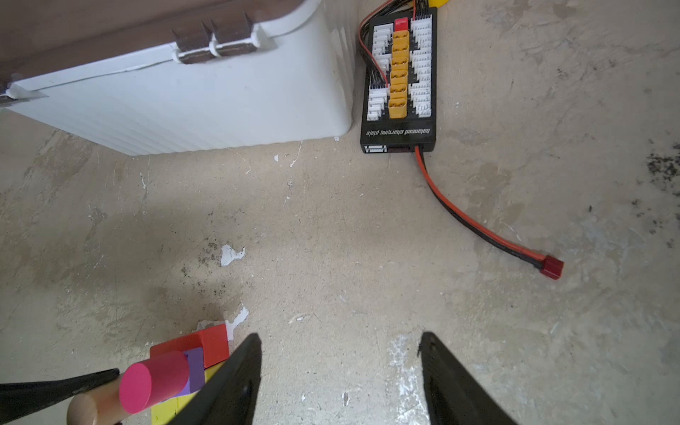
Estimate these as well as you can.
Suppose the picture is shown in a mirror. Does the pink cylinder at [154, 381] then appear on the right?

Yes

Viewed in portrait after an anticlockwise quarter-turn, does the pink cylinder at [154, 381] lie toward the bottom or top?

Bottom

